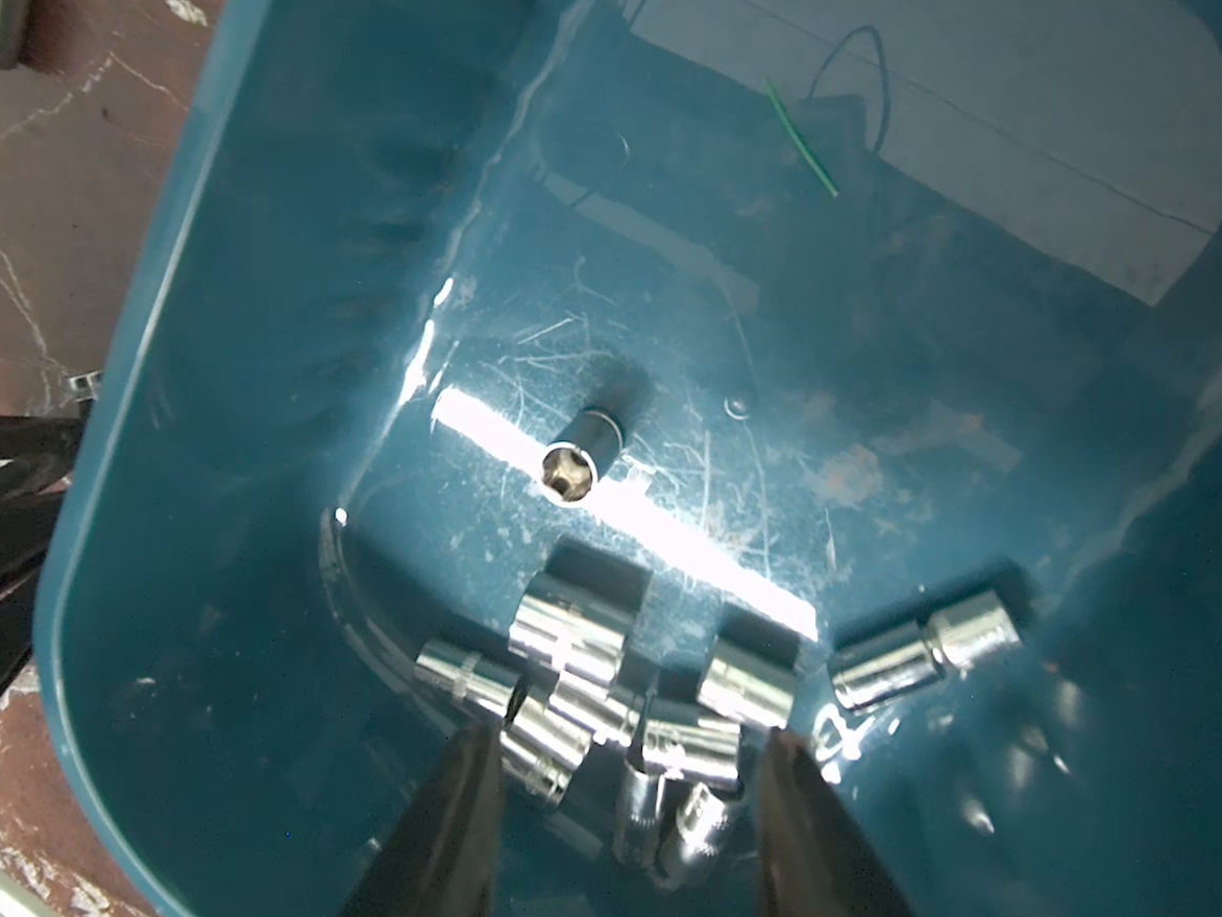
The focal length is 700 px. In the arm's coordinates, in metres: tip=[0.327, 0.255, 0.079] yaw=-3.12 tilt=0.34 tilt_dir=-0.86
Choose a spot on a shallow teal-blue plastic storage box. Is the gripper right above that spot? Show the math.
Shallow teal-blue plastic storage box: pixel (1174, 327)
Spot straight below the gripper: (688, 546)
Offset right in the image ≈ 0.086 m
Offset up in the image ≈ 0.050 m
Image right, in the arm's axes = (cos(yaw), sin(yaw)) = (cos(-3.12), sin(-3.12)) = (-1.000, -0.022)
Image up, in the arm's axes = (-sin(yaw), cos(yaw)) = (0.022, -1.000)
Move = offset right · image right + offset up · image up = 0.086 · (-1.000, -0.022) + 0.050 · (0.022, -1.000) = (-0.085, -0.052) m
Target = tip + move = (0.327, 0.255) + (-0.085, -0.052) = (0.242, 0.203) m
Length of the move = √((-0.085)² + (-0.052)²) = 0.100 m
Lined up (within 0.02 m)? 0.100 ≥ 0.02, so no
